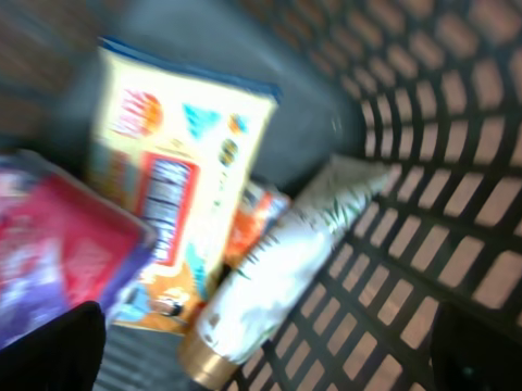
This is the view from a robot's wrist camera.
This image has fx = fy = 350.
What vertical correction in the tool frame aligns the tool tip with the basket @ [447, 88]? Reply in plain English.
Roughly 37 millimetres up.
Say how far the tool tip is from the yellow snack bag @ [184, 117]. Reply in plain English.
approx 211 millimetres
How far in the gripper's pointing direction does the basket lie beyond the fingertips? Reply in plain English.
Something like 153 millimetres.
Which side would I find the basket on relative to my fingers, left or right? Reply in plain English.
Right, that's it.
